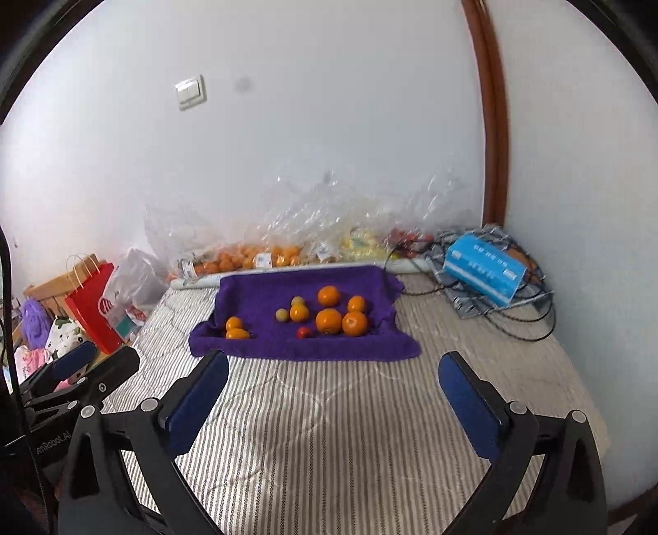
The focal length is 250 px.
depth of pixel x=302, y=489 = 219 millimeters
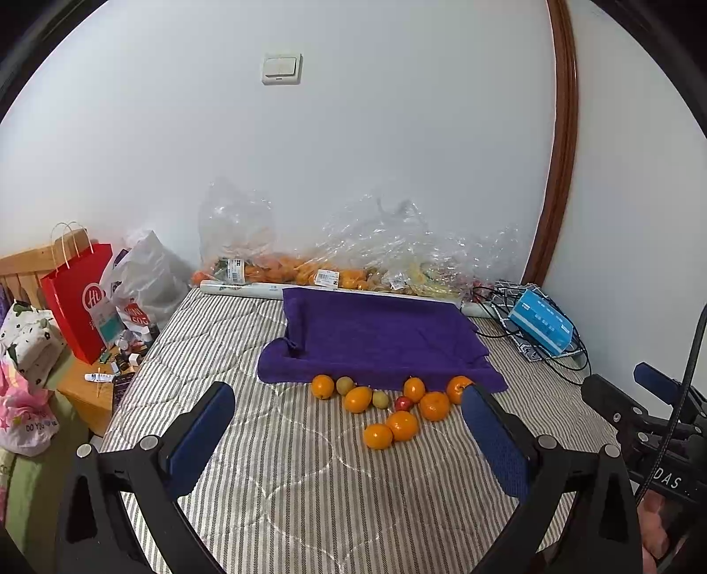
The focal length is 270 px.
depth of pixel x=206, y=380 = 358 millimeters
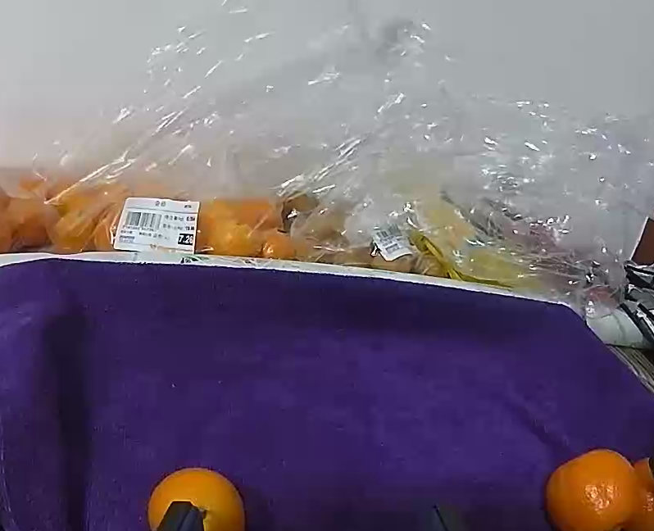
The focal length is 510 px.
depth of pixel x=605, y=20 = 458 millimeters
